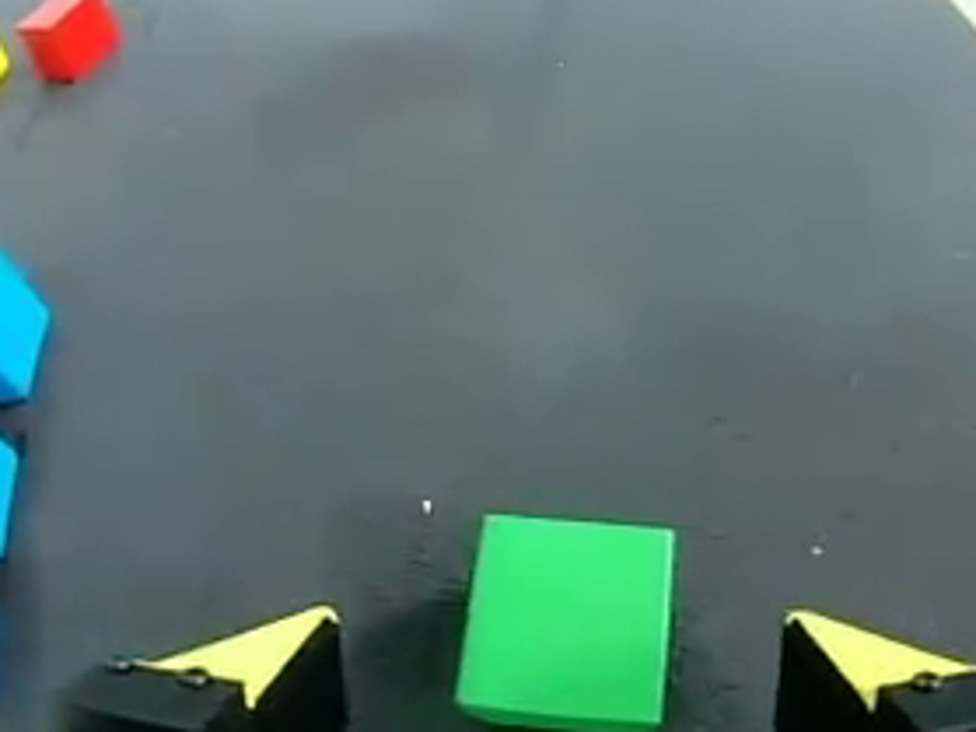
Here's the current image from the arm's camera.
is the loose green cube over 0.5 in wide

yep

